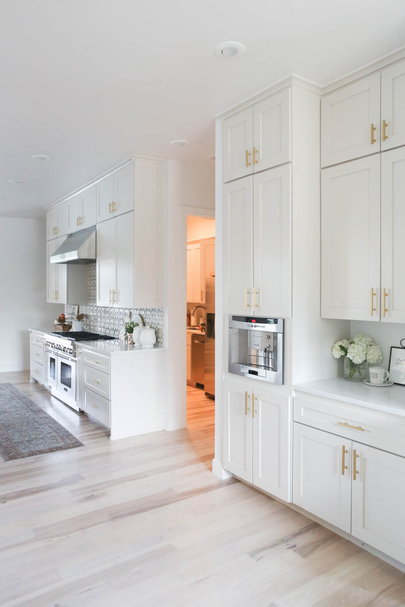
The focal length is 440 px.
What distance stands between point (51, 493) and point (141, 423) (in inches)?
53.0

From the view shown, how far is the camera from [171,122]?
340 cm

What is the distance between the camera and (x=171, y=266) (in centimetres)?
445

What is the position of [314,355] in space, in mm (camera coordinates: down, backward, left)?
(338, -2834, -727)

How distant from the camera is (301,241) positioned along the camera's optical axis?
2.75m

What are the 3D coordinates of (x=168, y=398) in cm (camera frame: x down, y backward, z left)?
(97, -445, 35)

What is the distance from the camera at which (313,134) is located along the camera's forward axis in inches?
111

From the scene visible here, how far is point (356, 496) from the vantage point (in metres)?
2.33

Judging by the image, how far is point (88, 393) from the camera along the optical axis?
15.3ft

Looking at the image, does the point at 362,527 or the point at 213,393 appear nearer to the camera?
the point at 362,527

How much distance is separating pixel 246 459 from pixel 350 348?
106 centimetres

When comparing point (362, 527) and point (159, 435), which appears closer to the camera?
point (362, 527)

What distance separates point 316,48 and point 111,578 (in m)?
2.97

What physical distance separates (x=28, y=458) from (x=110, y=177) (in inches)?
115

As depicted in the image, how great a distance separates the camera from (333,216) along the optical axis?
9.13 ft

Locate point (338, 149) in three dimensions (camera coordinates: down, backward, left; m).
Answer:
(-0.97, -2.74, -0.86)

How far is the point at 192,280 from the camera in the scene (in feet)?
22.1

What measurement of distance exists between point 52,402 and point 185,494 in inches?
120

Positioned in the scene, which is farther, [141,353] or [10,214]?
[10,214]

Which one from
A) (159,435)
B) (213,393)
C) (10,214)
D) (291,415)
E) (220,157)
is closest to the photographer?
(291,415)

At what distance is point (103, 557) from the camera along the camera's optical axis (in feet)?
7.65

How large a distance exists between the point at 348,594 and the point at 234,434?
127cm

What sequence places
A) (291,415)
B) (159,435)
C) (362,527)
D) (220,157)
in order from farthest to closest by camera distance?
(159,435) → (220,157) → (291,415) → (362,527)
